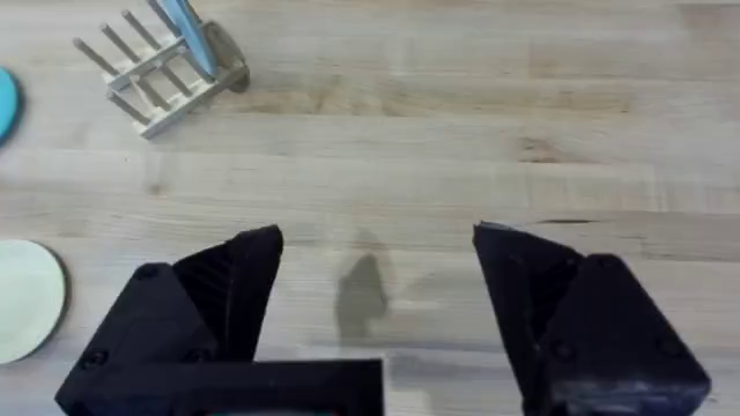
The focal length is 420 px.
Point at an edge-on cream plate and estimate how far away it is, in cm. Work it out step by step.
Position in the image: (31, 275)
Opposite edges: (32, 243), (32, 351)
Apparent span = 351 - 243 = 108 px
Physical span ≈ 10.4 cm
Distance = focal length · physical span / apparent span = 420 · 10.4 / 108 = 40.4 cm
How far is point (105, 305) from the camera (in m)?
0.402
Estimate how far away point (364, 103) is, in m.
0.438
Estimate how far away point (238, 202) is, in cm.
42.0
